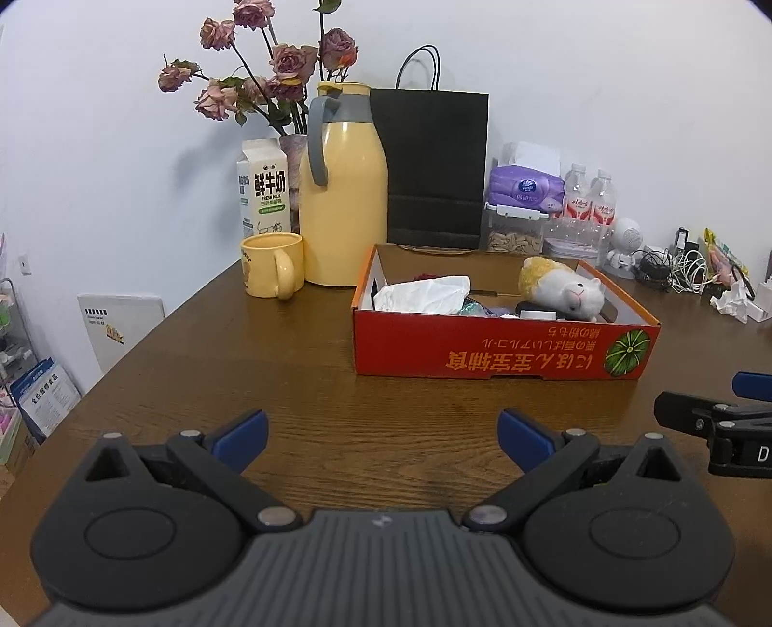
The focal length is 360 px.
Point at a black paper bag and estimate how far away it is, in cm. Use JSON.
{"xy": [434, 168], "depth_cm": 58.7}
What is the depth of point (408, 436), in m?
0.274
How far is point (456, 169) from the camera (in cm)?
57.8
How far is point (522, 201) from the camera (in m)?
0.566
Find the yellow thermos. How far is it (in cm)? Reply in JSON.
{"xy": [344, 202], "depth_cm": 48.6}
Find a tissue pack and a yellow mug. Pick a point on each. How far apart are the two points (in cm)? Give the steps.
Tissue pack: at (526, 187), depth ≈ 55.3 cm
Yellow mug: at (272, 262), depth ≈ 47.6 cm
Offset across the image ≈ 42.4 cm
Depth offset = 55.3 - 47.6 = 7.7 cm
Straight-line distance = √(offset across the image² + depth offset²) = √(42.4² + 7.7²) = 43.1 cm
